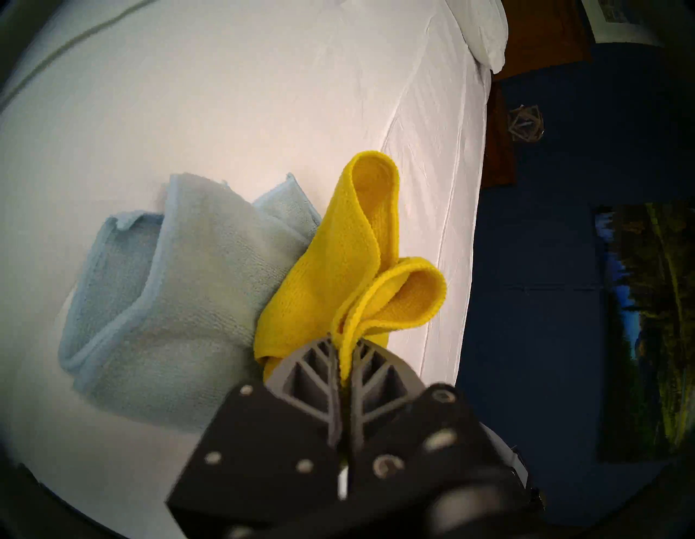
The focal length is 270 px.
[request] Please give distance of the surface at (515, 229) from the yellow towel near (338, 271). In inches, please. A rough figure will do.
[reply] 63
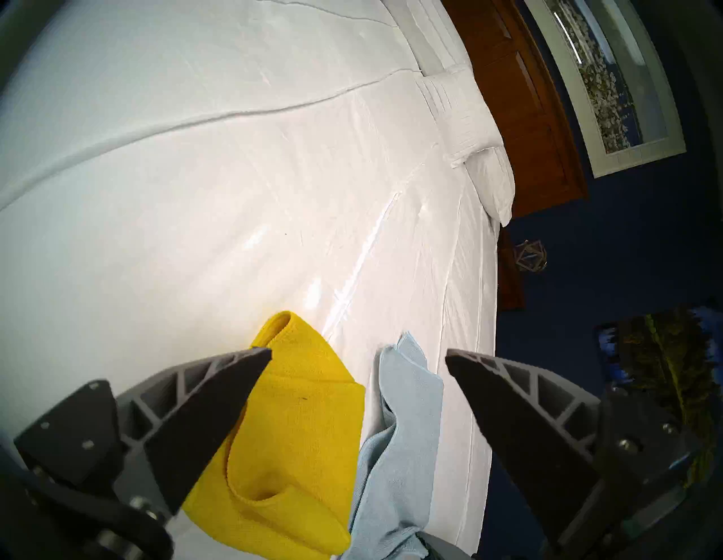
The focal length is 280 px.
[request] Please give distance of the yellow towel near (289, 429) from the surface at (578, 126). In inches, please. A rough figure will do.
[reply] 83
